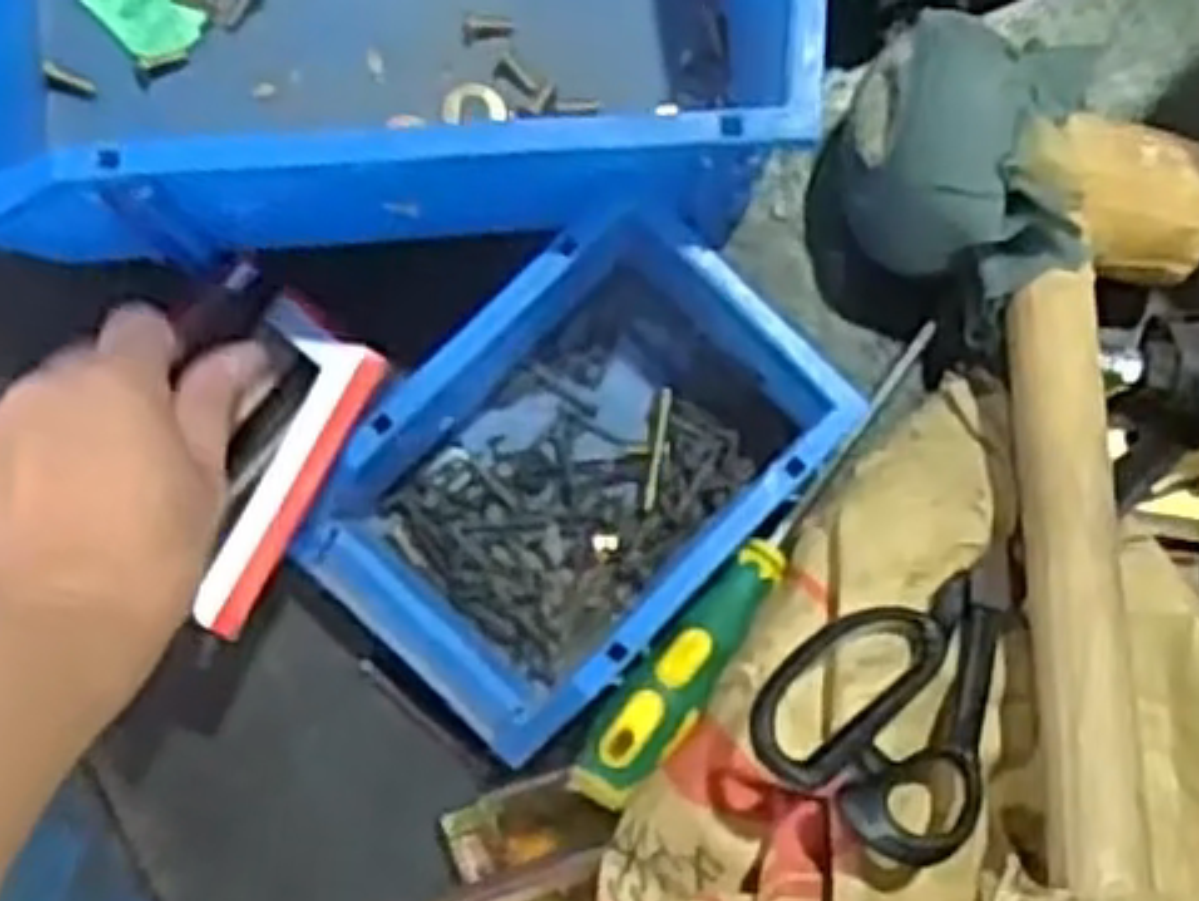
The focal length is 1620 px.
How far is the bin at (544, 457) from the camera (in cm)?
59.9
